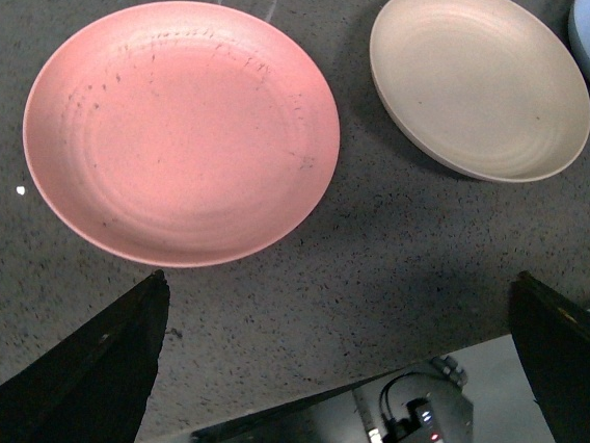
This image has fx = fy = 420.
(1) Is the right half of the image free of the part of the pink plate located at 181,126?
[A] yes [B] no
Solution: A
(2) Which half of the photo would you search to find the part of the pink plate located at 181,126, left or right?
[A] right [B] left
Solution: B
